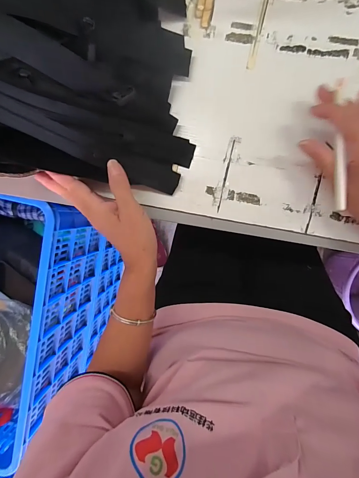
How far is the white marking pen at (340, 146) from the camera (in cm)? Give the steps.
Opposite edges: (340, 80), (339, 213)
Actual size across the view ≈ 13.6 cm
Size in the image = √((340 − 339)² + (213 − 80)²) = 133 px
Focal length ≈ 280 px
Distance from the camera = focal length × actual size / size in the image = 280 × 13.6 / 133 = 28.6 cm
